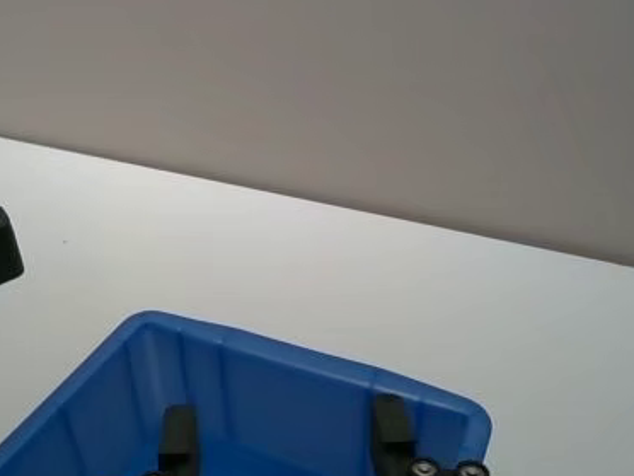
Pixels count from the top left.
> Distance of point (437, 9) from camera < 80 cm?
yes
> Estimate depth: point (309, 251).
It's about 50.1 cm away.
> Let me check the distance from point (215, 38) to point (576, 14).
26.3 cm
